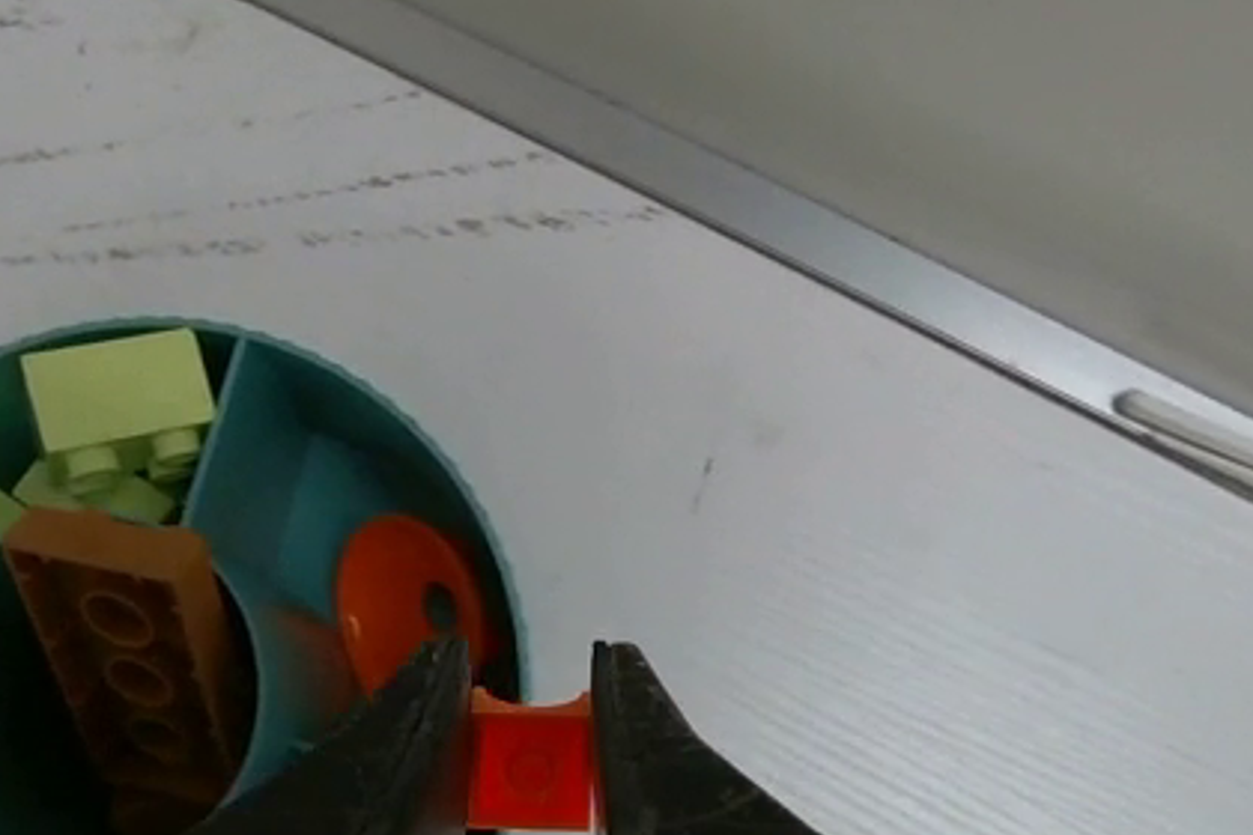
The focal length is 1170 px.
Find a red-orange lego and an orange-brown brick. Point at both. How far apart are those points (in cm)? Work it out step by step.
Red-orange lego: pixel (535, 752), depth ≈ 14.4 cm
Orange-brown brick: pixel (123, 597), depth ≈ 18.7 cm
Offset across the image ≈ 7.0 cm
Depth offset = 18.7 - 14.4 = 4.3 cm
Distance = √(offset across the image² + depth offset²) = √(7.0² + 4.3²) = 8.2 cm
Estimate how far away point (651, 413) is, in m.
0.327
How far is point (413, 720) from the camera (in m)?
0.112
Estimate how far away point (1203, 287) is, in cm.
33.7
